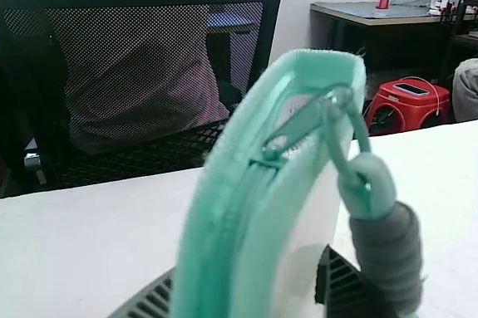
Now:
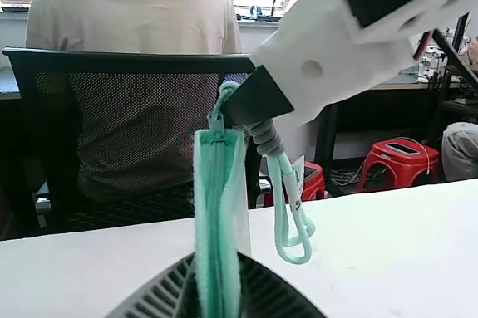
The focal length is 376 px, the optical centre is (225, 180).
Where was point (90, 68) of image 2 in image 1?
[68, 3]
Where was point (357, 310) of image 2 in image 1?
hidden
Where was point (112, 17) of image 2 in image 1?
out of view
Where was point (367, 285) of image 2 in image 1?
hidden
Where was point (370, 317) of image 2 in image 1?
hidden
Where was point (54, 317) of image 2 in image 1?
[42, 281]
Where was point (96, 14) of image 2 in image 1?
out of view
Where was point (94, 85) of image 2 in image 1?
[75, 23]
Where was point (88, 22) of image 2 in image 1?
out of view
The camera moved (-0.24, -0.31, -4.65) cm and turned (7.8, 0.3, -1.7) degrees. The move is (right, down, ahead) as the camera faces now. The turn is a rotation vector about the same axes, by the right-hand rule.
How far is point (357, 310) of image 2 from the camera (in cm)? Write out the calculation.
Same point in image 1: hidden, so can't triangulate
Estimated depth ≈ 39.1 cm
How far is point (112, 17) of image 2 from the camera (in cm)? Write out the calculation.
Same point in image 1: out of view, so can't triangulate
Estimated depth ≈ 71.4 cm
